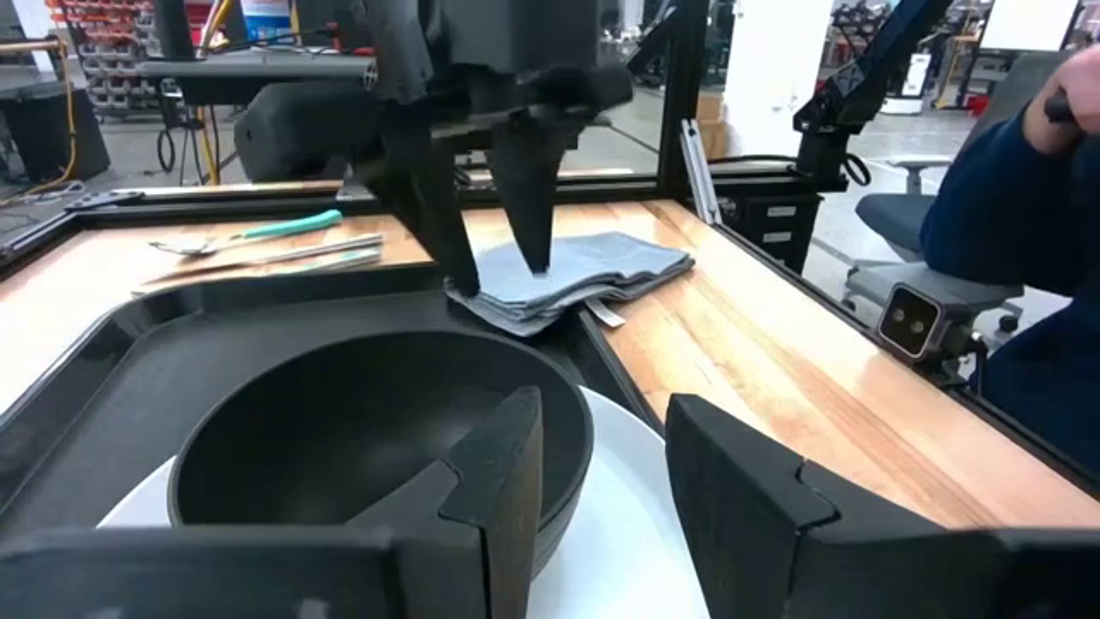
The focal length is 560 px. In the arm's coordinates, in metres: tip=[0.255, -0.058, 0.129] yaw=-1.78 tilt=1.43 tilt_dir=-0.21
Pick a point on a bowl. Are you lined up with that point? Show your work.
Bowl: at (346, 432)
Going straight down, the gripper lands: below the picture
Gap right in the picture ≈ -0.114 m
Gap up in the picture ≈ 0.131 m
Picture right, in the arm's axes = (cos(yaw), sin(yaw)) = (cos(-1.78), sin(-1.78)) = (-0.208, -0.978)
Picture up, in the arm's axes = (-sin(yaw), cos(yaw)) = (0.978, -0.208)
Move = gap right × picture right + gap up × picture up = -0.114 × (-0.208, -0.978) + 0.131 × (0.978, -0.208) = (0.152, 0.084) m
Goal = tip + move = (0.255, -0.058) + (0.152, 0.084) = (0.407, 0.026) m
Distance to move = √(0.152² + 0.084²) = 0.174 m
Lined up (within 0.02 m)? 0.174 ≥ 0.02, so no
